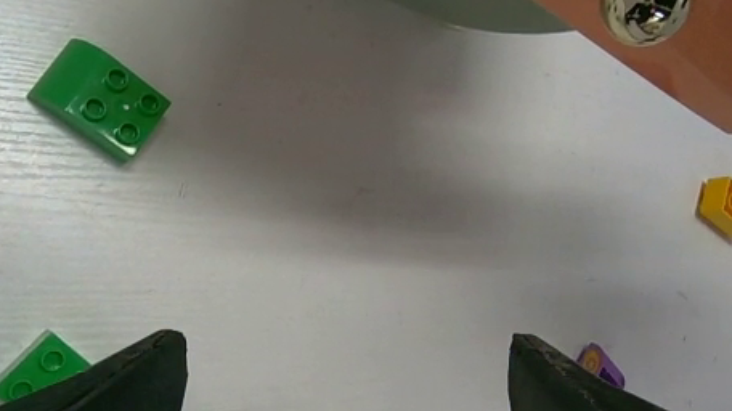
### To drag the orange-yellow brick at (729, 206) away from the small green lego at (84, 89), should I pull it rightward in the picture?
yes

### To move the orange-yellow brick at (729, 206) away from the middle of the image, do I slide it left or right?
right

### Compared with the orange-yellow brick at (729, 206), does the small green lego at (84, 89) need the focus ring turned more toward minimum focus?
yes

### In normalised coordinates running from -1 at the left edge to +1 at the right edge, is the small green lego at (84, 89)'s horizontal coordinate negative or positive?
negative

